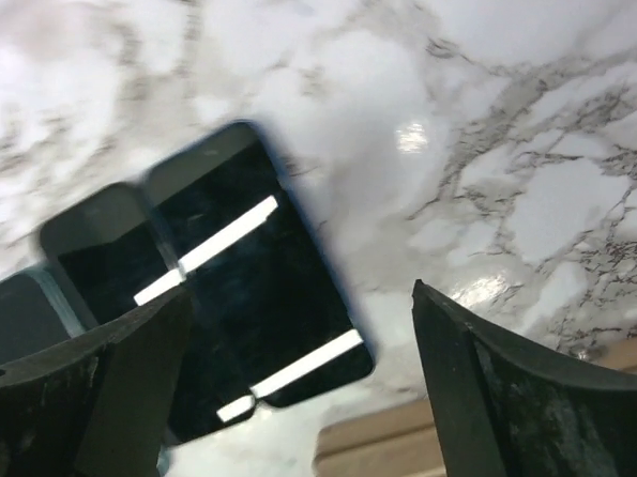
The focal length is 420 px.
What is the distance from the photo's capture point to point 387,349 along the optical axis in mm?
224

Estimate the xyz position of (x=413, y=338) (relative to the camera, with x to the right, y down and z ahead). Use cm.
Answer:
(5.0, 5.3, 22.1)

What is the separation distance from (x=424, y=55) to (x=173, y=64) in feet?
0.402

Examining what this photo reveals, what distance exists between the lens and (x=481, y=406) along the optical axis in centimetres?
8.7

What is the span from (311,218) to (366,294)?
0.049 m

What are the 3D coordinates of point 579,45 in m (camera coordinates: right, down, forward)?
(0.117, -0.087, 0.187)

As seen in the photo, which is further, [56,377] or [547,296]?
[547,296]

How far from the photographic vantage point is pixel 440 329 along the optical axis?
115 millimetres

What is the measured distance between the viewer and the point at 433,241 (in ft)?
0.691

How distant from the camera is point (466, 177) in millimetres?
203

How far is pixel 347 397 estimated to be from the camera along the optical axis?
0.231 metres

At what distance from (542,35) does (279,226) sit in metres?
0.149

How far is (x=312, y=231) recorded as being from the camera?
0.214 metres

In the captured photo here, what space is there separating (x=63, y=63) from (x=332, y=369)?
21.3 cm

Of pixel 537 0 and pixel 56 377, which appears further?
pixel 537 0

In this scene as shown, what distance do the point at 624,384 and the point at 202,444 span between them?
24.1 centimetres

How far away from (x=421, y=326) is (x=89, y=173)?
191mm

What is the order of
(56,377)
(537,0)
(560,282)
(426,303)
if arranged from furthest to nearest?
(560,282)
(537,0)
(426,303)
(56,377)

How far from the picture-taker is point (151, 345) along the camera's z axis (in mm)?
116

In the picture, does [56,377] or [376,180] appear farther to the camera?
[376,180]

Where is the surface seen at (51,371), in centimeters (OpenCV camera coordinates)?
(-5.0, 2.5, 7.8)

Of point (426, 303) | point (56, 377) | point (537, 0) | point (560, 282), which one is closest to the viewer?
point (56, 377)

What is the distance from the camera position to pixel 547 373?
7.1cm
